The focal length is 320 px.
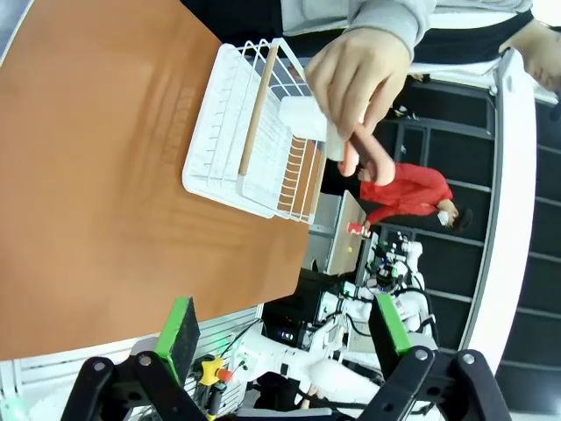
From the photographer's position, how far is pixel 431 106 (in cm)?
464.0

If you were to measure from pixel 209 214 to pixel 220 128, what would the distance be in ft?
0.595

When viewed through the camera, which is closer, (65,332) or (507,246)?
(65,332)

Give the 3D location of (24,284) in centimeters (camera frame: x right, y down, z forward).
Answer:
(-32.2, 8.7, 30.3)

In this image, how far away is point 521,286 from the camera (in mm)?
3388

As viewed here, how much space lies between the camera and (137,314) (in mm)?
503

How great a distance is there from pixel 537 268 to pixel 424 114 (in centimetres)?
301.0

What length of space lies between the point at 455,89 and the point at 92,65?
18.084 ft

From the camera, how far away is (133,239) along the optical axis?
47.9cm

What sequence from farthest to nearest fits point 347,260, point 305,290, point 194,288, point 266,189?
point 347,260 → point 305,290 → point 266,189 → point 194,288

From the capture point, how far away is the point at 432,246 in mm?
4235

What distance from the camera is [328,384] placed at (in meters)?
0.916

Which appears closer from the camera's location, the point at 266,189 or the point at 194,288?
the point at 194,288

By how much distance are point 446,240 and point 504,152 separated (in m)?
1.567

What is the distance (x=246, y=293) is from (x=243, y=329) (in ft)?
0.999

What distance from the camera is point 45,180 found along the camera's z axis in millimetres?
317

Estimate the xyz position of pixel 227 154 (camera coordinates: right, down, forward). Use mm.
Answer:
(-114, -131, 675)

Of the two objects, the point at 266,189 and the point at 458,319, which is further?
the point at 458,319

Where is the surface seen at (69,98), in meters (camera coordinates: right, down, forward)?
(-0.268, -0.149, 0.324)

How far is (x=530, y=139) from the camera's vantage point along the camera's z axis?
352.3cm

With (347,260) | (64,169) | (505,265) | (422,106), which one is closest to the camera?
(64,169)

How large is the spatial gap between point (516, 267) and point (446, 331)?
4.493 ft

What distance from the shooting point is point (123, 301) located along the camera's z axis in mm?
473
